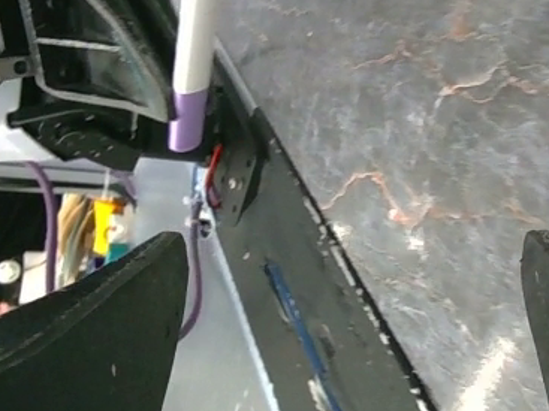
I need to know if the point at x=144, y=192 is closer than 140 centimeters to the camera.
Yes
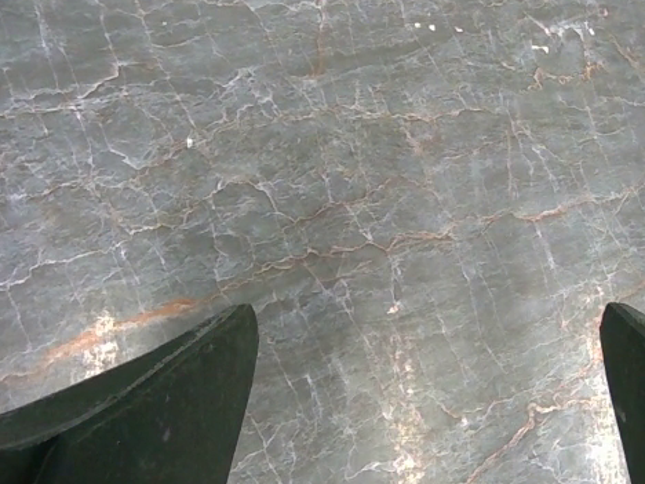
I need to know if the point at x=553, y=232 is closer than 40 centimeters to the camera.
Yes
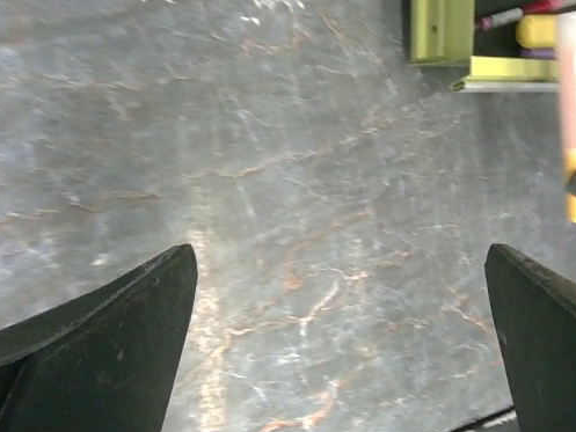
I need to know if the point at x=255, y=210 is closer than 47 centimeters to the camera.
Yes
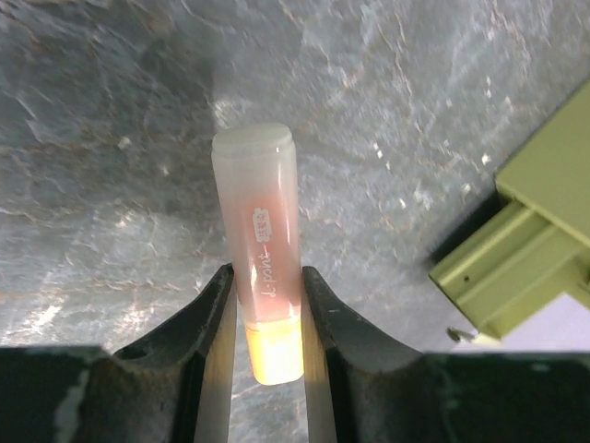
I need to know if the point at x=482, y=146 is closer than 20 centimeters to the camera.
No
